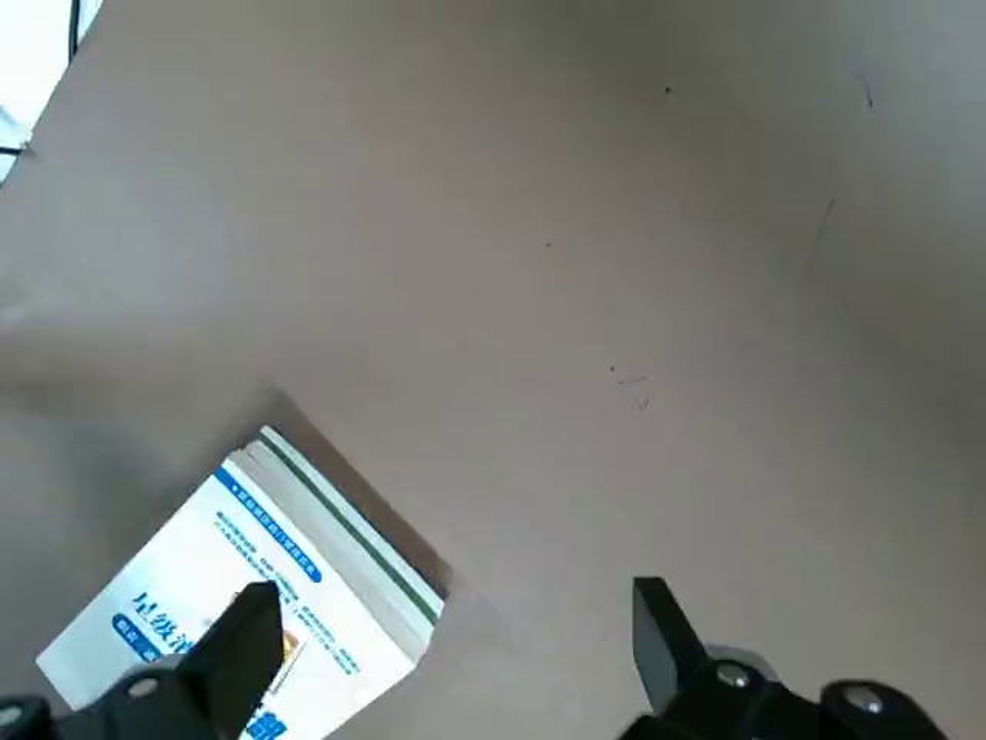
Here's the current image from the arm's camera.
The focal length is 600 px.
[INFO] axial distance tip to the book @ (265,520): 19.5 centimeters.
[INFO] L/R of the book @ (265,520) w.r.t. gripper: Left.
